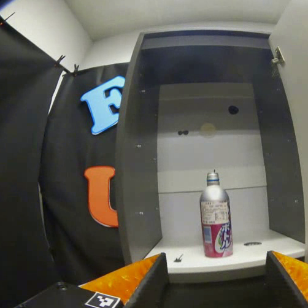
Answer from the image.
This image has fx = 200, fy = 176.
> What's the distance from my viewpoint to the bottle near (x=216, y=218)?
(A) 338 mm
(B) 192 mm
A
> From where this photo was taken, how far away is the cabinet near (x=137, y=167)?
(A) 618 mm
(B) 434 mm
(C) 1255 mm
(D) 881 mm
B
> Which is farther away in this picture, pixel (x=75, y=92) or pixel (x=138, y=182)?
(A) pixel (x=75, y=92)
(B) pixel (x=138, y=182)
A
